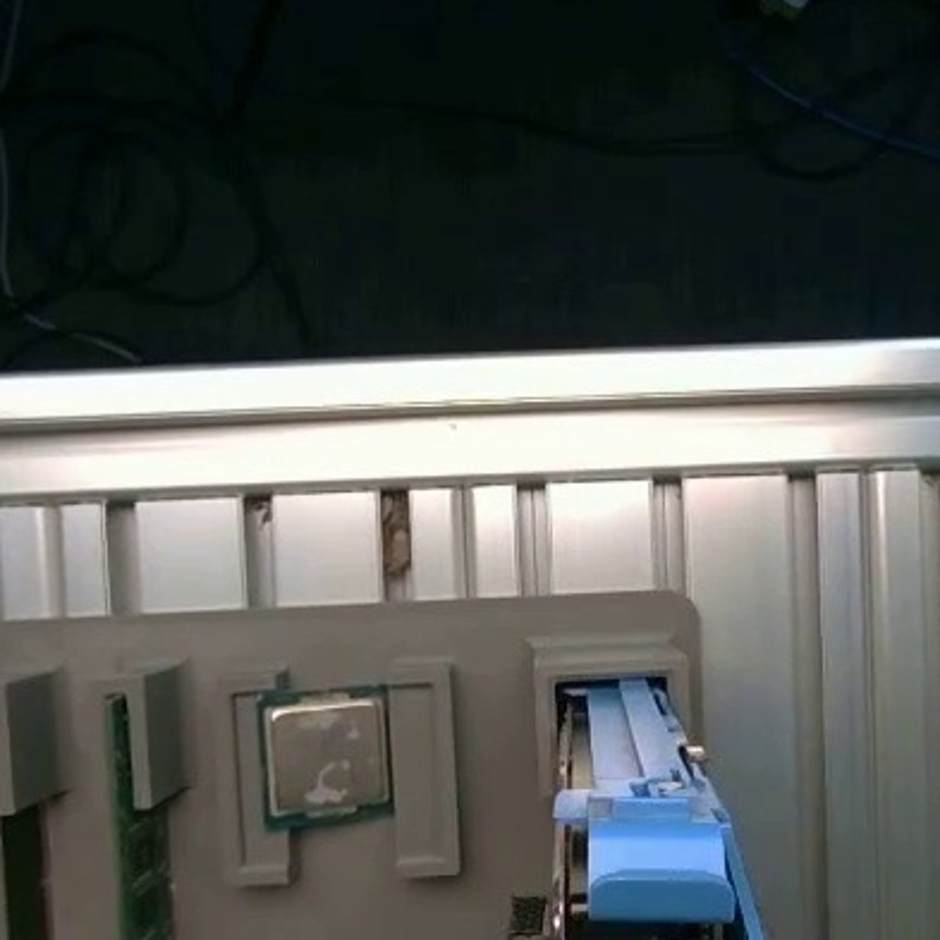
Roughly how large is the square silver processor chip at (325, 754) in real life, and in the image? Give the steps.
Physical size ≈ 3.4 cm
Edge pixels: (321, 697), (330, 817)
Size in pixels = √((330 − 321)² + (817 − 697)²) = 120 px
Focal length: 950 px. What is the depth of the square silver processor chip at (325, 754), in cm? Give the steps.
Depth = focal length × physical size / size in pixels = 950 × 3.4 / 120 = 26.9 cm
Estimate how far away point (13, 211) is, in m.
1.101
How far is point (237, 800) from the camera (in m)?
0.262
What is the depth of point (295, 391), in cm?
27.5
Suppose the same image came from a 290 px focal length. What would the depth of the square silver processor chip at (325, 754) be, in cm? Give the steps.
Depth = focal length × physical size / size in pixels = 290 × 3.4 / 120 = 8.2 cm
